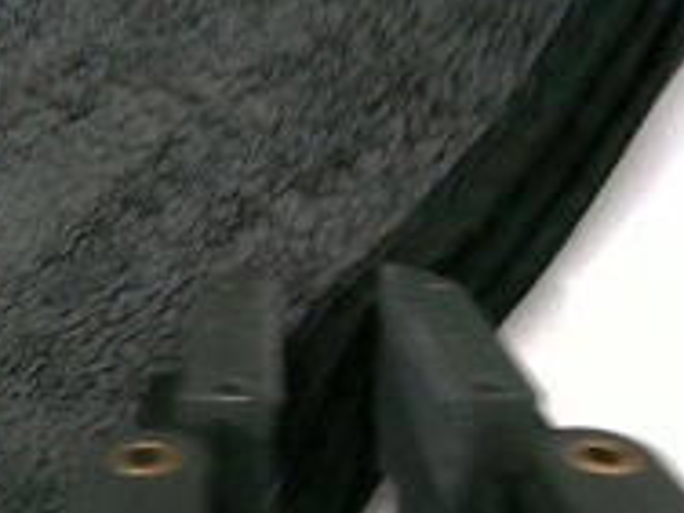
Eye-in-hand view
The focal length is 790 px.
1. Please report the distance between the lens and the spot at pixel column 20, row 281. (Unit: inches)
5.0 inches
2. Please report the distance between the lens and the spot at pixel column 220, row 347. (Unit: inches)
3.2 inches
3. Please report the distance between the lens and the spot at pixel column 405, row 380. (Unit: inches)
3.3 inches
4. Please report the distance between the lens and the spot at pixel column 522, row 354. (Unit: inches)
5.0 inches
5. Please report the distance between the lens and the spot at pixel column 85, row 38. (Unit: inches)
5.9 inches
